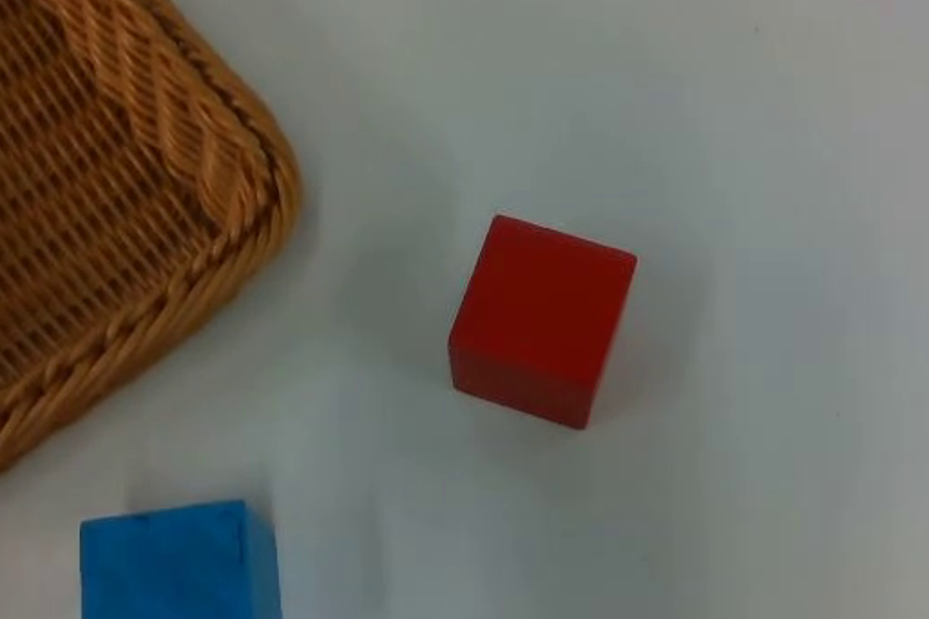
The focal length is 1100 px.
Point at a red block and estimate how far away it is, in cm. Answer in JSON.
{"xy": [542, 319], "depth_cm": 35.2}
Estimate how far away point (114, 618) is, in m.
0.324
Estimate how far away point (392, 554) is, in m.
0.381
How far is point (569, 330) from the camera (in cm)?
35.0
